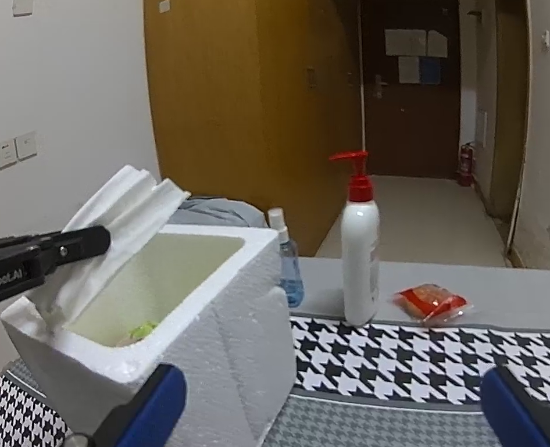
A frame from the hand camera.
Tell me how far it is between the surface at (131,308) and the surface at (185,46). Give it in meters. The surface at (131,308) and the surface at (185,46) are 1.43 m apart.
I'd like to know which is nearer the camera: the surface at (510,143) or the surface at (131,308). In the depth comparison of the surface at (510,143) and the surface at (131,308), the closer one is the surface at (131,308).
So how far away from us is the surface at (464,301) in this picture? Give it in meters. Along the camera's viewing axis, the surface at (464,301) is 0.38 m out.
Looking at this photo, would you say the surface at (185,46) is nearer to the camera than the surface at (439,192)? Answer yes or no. yes
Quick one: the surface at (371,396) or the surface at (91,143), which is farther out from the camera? Out of the surface at (91,143) and the surface at (371,396), the one further from the camera is the surface at (91,143).
